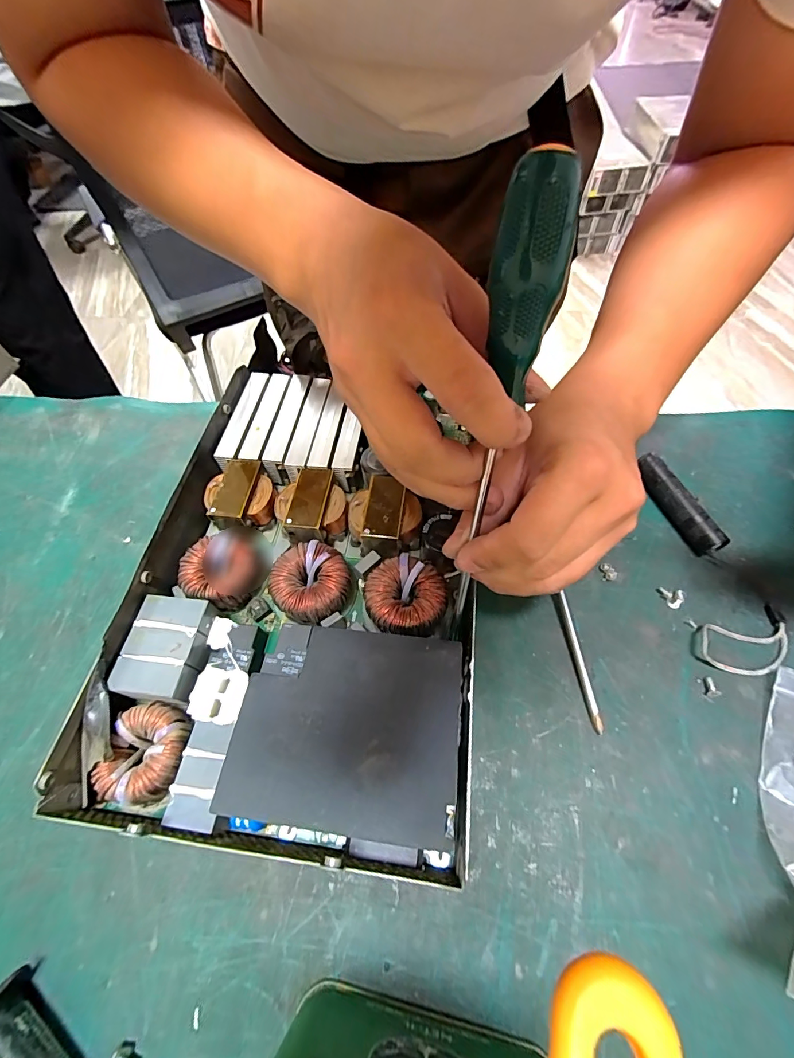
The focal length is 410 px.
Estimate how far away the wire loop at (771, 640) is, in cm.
25.5
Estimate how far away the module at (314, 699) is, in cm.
27.4
